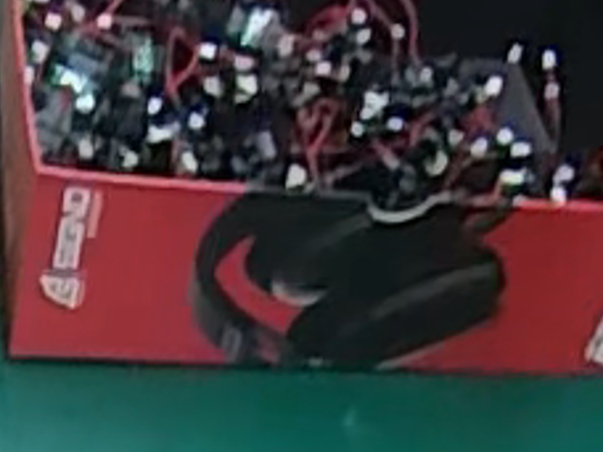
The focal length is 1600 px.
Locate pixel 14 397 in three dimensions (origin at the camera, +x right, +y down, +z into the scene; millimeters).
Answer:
(-103, 62, 570)

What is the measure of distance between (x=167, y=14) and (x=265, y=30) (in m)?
0.053

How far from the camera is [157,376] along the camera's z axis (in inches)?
22.74

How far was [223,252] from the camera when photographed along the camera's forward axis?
53.2cm

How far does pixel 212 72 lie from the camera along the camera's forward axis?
594 millimetres

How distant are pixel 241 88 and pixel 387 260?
0.100m

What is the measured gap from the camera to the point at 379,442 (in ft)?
1.898

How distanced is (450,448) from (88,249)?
14.9cm

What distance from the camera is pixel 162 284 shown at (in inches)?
21.36

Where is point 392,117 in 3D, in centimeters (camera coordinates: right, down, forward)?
(3.4, -4.2, 63.1)

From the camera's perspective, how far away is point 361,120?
0.628m

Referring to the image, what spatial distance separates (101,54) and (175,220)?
10.0 centimetres

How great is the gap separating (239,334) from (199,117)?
86mm

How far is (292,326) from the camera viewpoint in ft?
1.853

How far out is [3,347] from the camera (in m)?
0.558

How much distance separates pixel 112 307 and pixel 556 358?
0.530 feet

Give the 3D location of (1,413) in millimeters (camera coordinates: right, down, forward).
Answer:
(-107, 68, 566)

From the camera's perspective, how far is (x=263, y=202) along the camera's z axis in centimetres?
51.6
